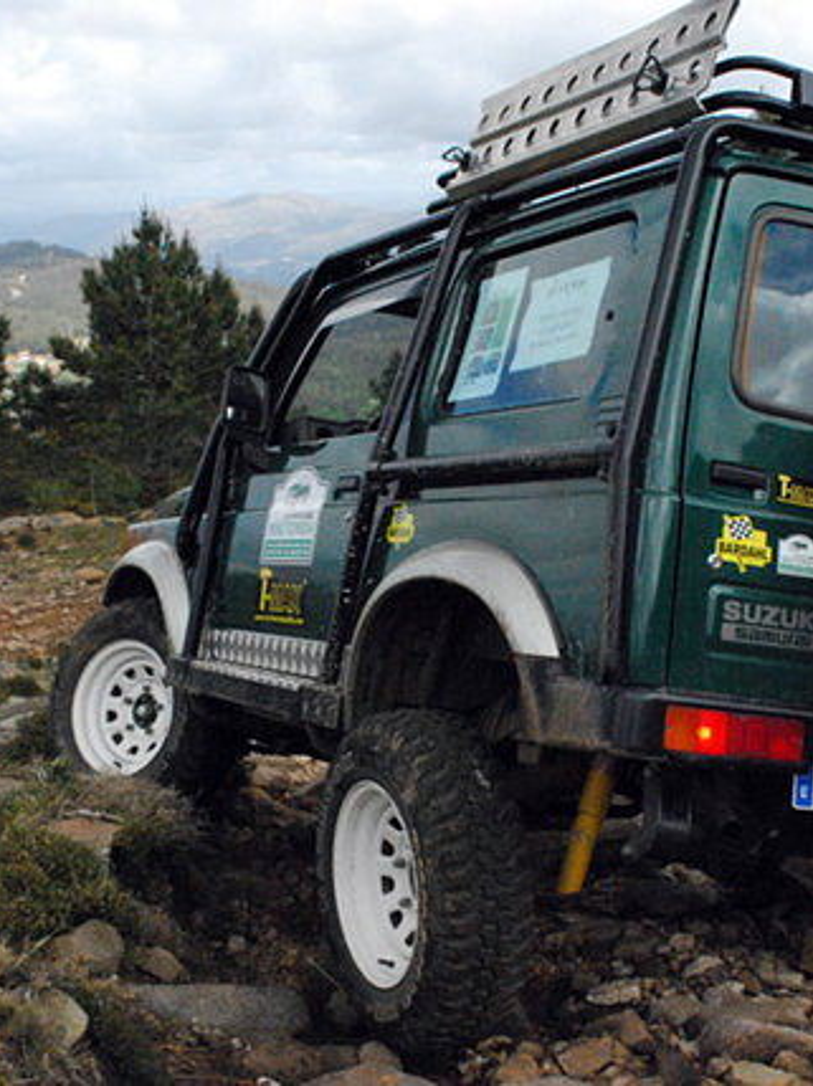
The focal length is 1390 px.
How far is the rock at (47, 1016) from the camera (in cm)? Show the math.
Endpoints: (13, 1019), (89, 1019)
Physical span ~ 16.9 cm
Apparent span = 89 - 13 = 76 px
Distance = focal length * physical span / apparent span = 1390 * 16.9 / 76 = 309.1 cm
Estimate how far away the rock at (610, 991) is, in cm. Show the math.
Endpoints: (584, 997), (643, 990)
Physical span ~ 16.6 cm
Apparent span = sqrt((643 - 584)**2 + (997 - 990)**2) = 59 px
Distance = focal length * physical span / apparent span = 1390 * 16.6 / 59 = 391.1 cm
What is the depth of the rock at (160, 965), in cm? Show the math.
Endpoints: (136, 954), (185, 978)
Physical span ~ 15.8 cm
Apparent span = sqrt((185 - 136)**2 + (978 - 954)**2) = 55 px
Distance = focal length * physical span / apparent span = 1390 * 15.8 / 55 = 399.3 cm
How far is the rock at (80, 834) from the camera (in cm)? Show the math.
Endpoints: (52, 821), (110, 848)
Physical span ~ 21.5 cm
Apparent span = sqrt((110 - 52)**2 + (848 - 821)**2) = 64 px
Distance = focal length * physical span / apparent span = 1390 * 21.5 / 64 = 467.0 cm
